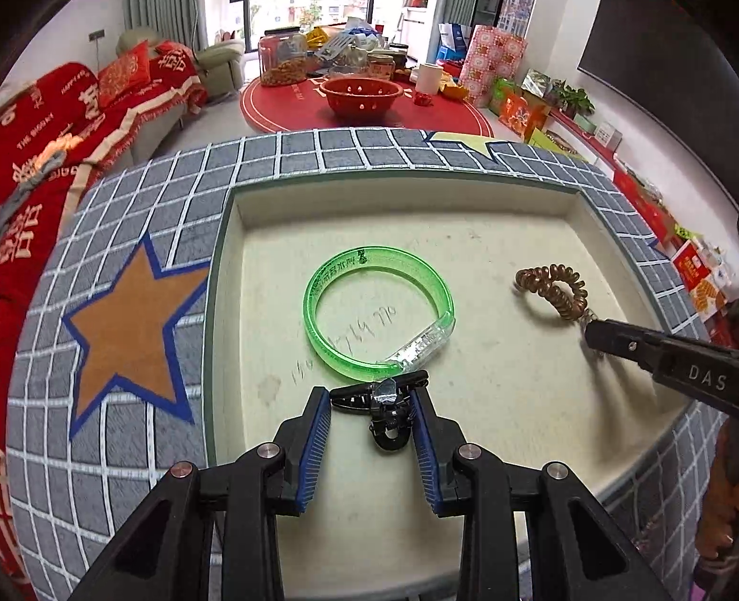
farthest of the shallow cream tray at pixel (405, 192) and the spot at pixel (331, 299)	The shallow cream tray at pixel (405, 192)
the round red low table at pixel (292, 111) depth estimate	0.590 m
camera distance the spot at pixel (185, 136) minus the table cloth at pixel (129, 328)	1.267 m
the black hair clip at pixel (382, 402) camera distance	0.113 m
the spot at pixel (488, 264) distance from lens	0.184 m
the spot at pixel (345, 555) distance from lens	0.091 m
